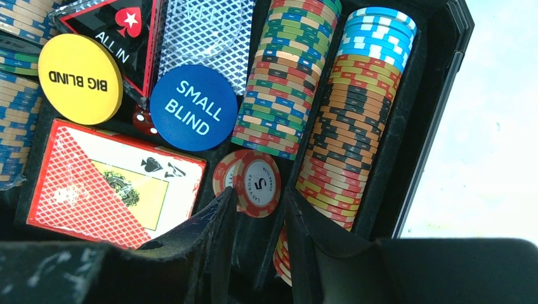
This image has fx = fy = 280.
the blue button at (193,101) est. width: 48 mm
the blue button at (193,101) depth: 154 mm
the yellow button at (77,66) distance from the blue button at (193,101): 62 mm
